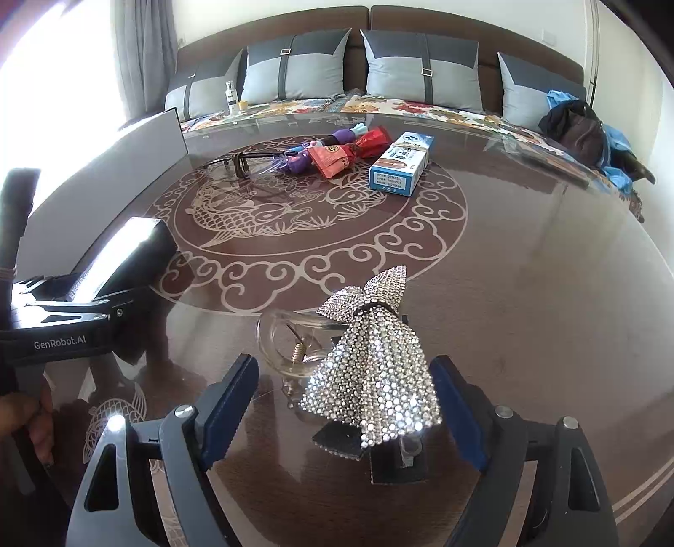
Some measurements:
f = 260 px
In this picture, how far from the camera is the spot at (447, 218) in cm? Roughly is fine. Answer: about 20 centimetres
Is the rhinestone bow hair clip at (374, 358) farther from the camera than the spot at (153, 258), or is it the other way around? Answer: the spot at (153, 258)
How much distance lies between the rhinestone bow hair clip at (374, 358) and the spot at (153, 258), point to point in cm? Roughly is fine. Answer: about 18 centimetres
